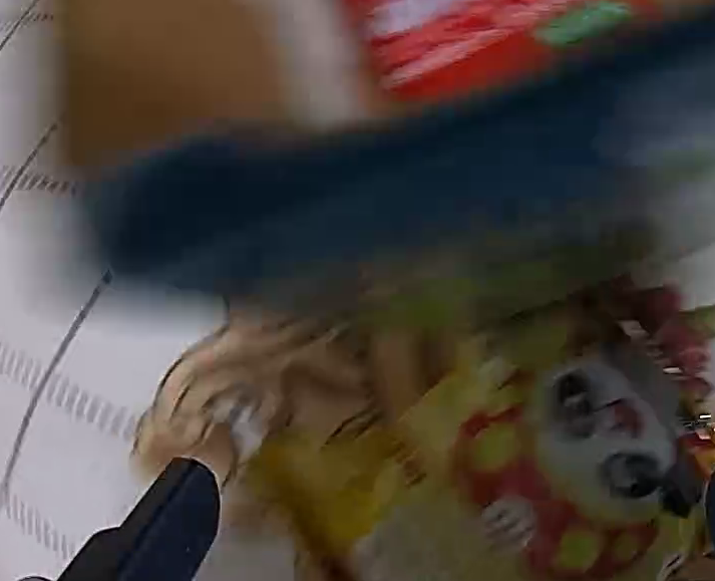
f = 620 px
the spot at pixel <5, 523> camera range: 20.5 centimeters.
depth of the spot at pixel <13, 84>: 21.4 centimeters.
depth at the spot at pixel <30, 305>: 20.2 centimeters.
